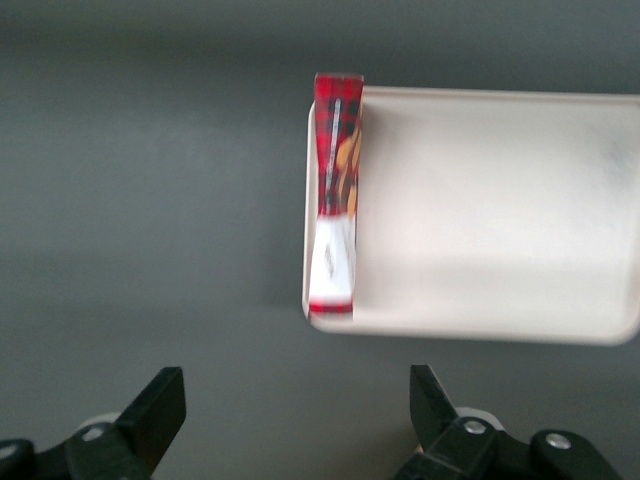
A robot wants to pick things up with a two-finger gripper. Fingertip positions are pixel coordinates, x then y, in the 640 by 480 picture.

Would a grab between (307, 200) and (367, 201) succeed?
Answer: Yes

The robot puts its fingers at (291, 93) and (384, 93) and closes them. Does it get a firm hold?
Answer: No

